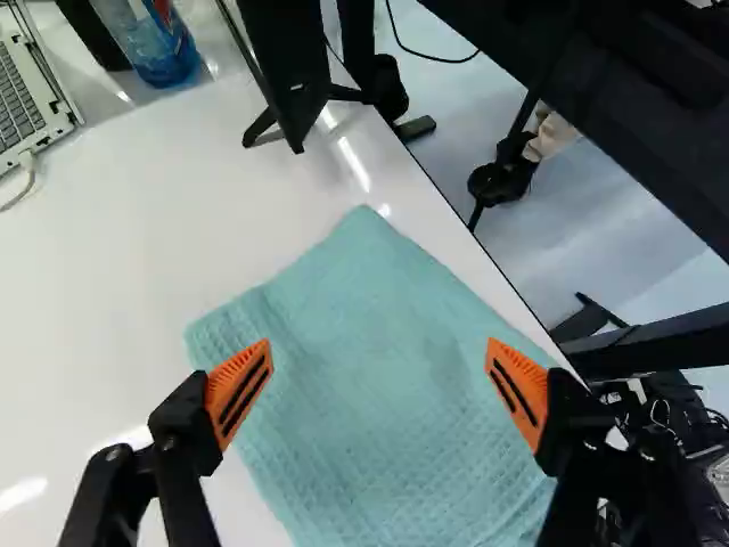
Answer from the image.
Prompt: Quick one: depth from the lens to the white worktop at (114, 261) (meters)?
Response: 0.247m.

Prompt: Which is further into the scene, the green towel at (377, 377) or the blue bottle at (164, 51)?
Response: The blue bottle.

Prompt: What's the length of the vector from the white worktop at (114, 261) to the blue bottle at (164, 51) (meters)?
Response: 0.255m.

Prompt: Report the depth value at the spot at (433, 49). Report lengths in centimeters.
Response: 157.1cm.

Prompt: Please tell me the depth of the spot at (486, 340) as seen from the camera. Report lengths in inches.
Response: 8.3in.

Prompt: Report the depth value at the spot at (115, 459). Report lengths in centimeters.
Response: 9.7cm.

